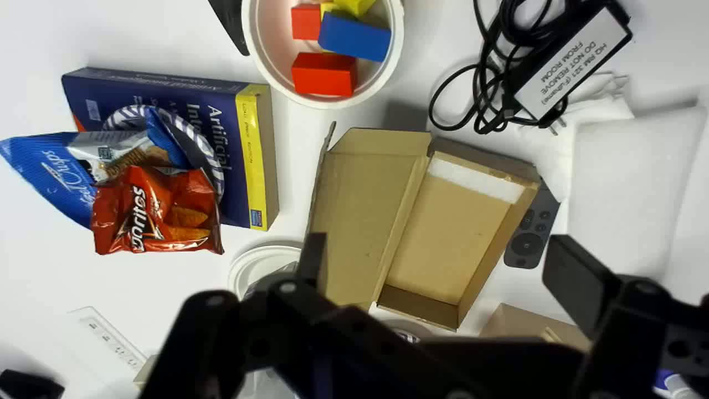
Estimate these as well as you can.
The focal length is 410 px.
**Question:** Report the point-to-point distance between the remote at pixel (525, 235) and the spot at pixel (448, 233). Report lengths in meters. Answer in JSON.
**Answer:** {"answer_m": 0.097}

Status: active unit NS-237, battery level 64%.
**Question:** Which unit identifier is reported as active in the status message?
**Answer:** NS-237

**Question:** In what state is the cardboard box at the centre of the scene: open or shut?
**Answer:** Open

**Question:** So how far away from us is the spot at pixel (448, 233) in this picture, in meters? Answer in JSON.
**Answer:** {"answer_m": 0.546}

**Question:** Report the depth value at pixel (34, 256). Report lengths in meters. Answer in JSON.
**Answer:** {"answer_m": 0.724}

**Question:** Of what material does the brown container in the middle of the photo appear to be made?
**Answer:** Brown cardboard

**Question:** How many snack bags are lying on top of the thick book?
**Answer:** Two

**Question:** So how far away from us is the remote at pixel (525, 235) in this picture, in meters? Answer in JSON.
**Answer:** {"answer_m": 0.524}

